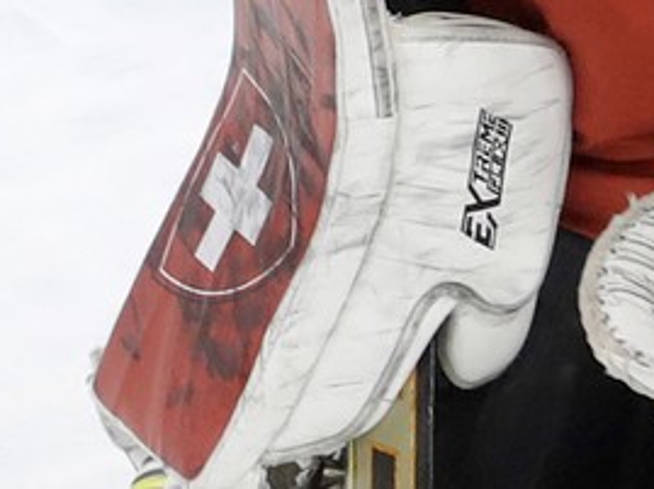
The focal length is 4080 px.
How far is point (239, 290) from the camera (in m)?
2.993
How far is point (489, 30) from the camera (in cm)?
292.7
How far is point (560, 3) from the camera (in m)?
2.947
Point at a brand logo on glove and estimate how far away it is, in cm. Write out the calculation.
Location: (487, 178)
Opposite edges: (480, 244), (494, 115)
Span in the image = √((494 − 480)² + (244 − 115)²) = 130 px
True span ≈ 9.4 cm
Depth = focal length × true span ÷ span in the image = 4080 × 9.4 ÷ 130 = 295.0 cm
